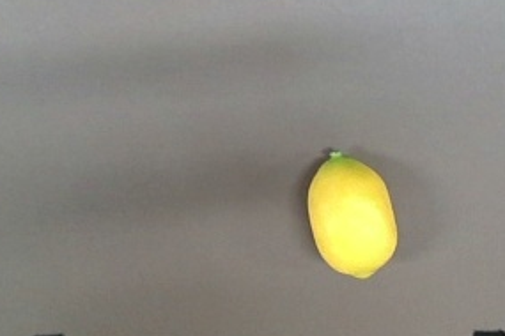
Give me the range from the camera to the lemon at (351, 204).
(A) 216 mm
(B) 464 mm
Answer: B
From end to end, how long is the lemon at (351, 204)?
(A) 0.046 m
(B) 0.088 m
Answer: B
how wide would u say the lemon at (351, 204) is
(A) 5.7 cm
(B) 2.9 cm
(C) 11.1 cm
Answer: A
